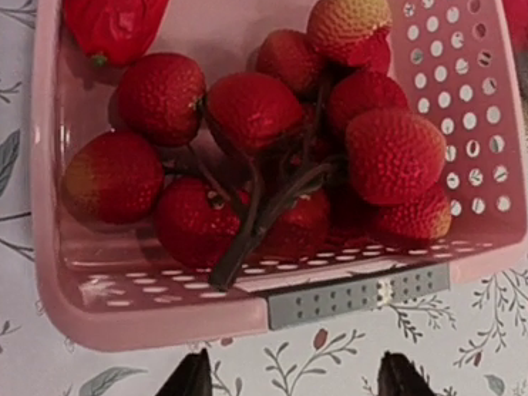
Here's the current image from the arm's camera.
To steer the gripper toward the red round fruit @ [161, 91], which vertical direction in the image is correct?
up
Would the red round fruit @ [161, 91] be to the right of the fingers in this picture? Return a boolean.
false
